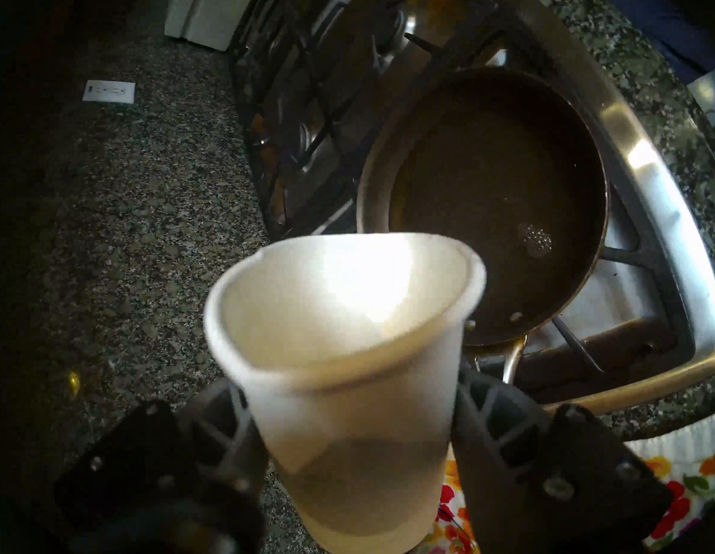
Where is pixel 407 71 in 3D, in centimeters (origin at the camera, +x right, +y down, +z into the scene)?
(5.5, -23.0, 30.4)

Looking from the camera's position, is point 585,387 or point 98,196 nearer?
point 585,387

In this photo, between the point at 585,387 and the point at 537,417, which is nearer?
the point at 537,417

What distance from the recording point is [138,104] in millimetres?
532

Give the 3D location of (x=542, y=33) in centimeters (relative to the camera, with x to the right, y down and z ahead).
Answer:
(16.0, -21.4, 20.3)

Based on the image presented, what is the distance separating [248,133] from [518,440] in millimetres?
675

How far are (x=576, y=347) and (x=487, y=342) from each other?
6.8 centimetres

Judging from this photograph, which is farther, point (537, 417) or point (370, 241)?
point (370, 241)

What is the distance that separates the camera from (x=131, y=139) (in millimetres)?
499

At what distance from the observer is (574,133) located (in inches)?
6.15

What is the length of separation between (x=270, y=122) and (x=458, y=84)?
418 mm

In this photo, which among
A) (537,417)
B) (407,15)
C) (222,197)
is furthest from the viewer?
(222,197)

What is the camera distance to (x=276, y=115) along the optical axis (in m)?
0.50

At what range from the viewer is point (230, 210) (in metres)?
0.58

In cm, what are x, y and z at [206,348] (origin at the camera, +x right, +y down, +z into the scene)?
(-24.8, 11.6, 45.8)

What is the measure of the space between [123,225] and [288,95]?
0.35 m

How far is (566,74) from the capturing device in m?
0.18

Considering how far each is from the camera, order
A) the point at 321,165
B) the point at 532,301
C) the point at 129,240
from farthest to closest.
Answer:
the point at 129,240, the point at 321,165, the point at 532,301

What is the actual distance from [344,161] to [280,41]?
1.055ft

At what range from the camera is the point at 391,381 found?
57 mm

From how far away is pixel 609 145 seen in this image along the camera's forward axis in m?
0.16

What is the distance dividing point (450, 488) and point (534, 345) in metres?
0.21

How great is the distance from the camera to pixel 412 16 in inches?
11.54
